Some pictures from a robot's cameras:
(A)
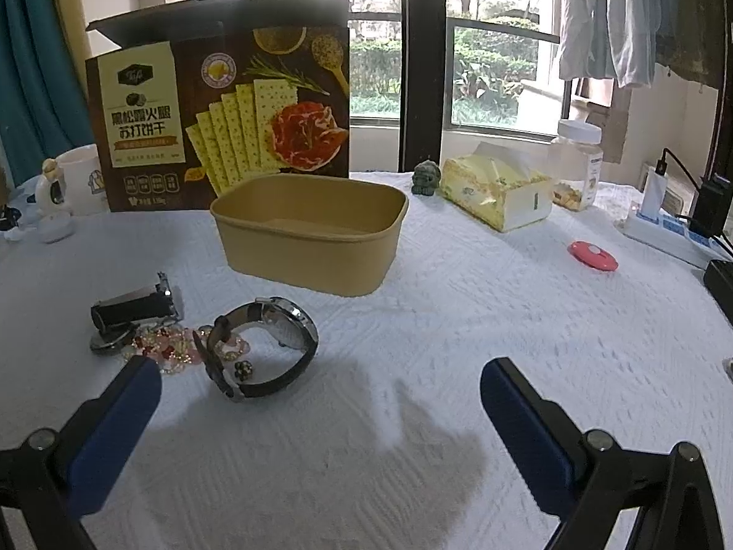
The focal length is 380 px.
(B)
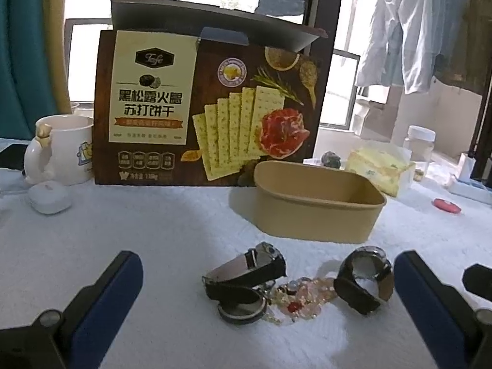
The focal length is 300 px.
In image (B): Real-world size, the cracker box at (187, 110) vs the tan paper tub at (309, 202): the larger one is the cracker box.
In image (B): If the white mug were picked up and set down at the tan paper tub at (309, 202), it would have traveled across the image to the right.
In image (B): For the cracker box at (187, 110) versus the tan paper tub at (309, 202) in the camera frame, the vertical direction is up.
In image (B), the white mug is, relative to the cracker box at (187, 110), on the left.
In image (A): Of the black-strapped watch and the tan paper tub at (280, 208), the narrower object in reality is the black-strapped watch.
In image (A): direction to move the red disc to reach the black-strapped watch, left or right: left
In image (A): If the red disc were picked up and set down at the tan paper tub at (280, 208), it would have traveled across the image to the left.
